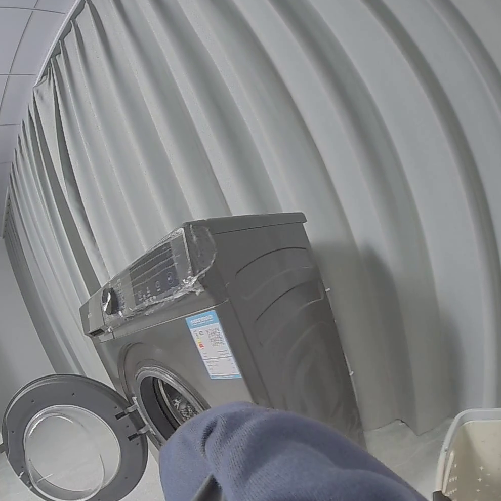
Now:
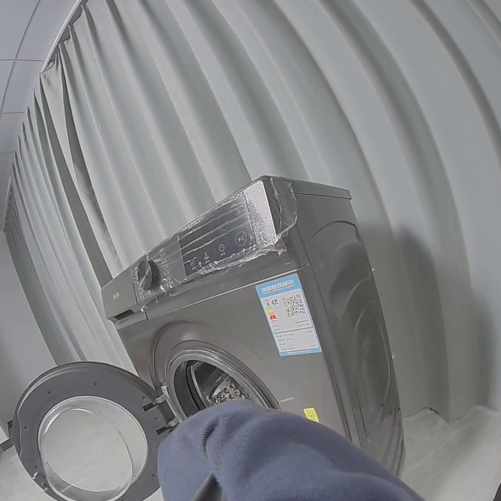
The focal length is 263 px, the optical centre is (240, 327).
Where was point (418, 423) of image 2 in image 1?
[387, 435]
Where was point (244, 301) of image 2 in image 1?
[180, 330]
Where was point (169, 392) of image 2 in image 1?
[139, 403]
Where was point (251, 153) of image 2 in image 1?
[223, 173]
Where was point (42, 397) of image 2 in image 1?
[27, 405]
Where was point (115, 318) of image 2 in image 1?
[91, 335]
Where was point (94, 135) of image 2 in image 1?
[83, 152]
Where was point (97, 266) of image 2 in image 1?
[88, 278]
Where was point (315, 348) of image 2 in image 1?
[236, 375]
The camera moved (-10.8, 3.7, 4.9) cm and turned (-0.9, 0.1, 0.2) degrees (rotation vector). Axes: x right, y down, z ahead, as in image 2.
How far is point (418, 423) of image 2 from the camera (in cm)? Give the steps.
Match in image 1: (387, 435)
Lens distortion: too large to triangulate
Depth ~ 85.2 cm
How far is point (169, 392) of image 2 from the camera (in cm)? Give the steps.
Match in image 1: (139, 403)
Lens distortion: too large to triangulate
Depth ~ 67.3 cm
